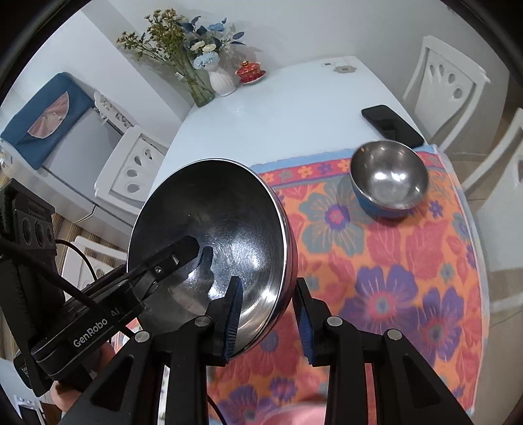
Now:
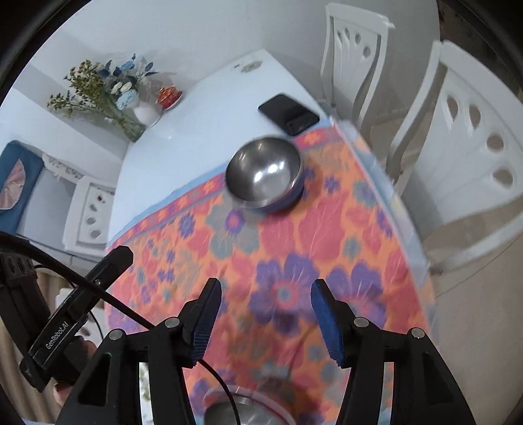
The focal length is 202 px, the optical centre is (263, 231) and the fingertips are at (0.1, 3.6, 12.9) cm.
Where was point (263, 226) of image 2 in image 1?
[370, 230]
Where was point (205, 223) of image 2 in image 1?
[299, 209]
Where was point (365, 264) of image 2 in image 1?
[454, 290]
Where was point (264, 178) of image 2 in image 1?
[376, 182]
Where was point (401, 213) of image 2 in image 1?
[480, 252]
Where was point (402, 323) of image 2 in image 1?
[467, 349]
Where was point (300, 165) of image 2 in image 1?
[427, 182]
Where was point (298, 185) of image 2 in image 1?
[416, 200]
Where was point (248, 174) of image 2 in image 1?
[368, 172]
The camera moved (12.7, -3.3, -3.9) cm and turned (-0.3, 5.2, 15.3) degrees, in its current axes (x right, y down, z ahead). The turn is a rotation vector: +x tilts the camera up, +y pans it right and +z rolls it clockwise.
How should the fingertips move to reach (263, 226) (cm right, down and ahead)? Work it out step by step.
Same point in image 1: (370, 230)
Lens distortion: too large to triangulate
Estimated depth ≈ 31.7 cm
Right of the camera = (x - centre x) * depth / focal length = (263 - 263) * 31.7 / 202 = 0.0 cm
Down from the camera = (y - centre y) * depth / focal length = (226 - 231) * 31.7 / 202 = -0.8 cm
From the fingertips = (right, down, depth) - fingertips = (0.0, -0.8, 31.7) - (0.1, 3.6, 12.9) = (-0.1, -4.4, 18.8) cm
Between the fingers? no
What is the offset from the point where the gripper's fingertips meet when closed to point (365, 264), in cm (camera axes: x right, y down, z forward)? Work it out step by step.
Same point in image 1: (454, 290)
Lens distortion: too large to triangulate
Estimated depth ≈ 23.5 cm
Right of the camera ≈ 13.3 cm
Down from the camera ≈ 4.2 cm
From the fingertips = (right, down, depth) - fingertips = (13.3, 4.2, 23.5) - (0.1, 3.6, 12.9) = (13.2, 0.6, 10.6) cm
Between the fingers? no
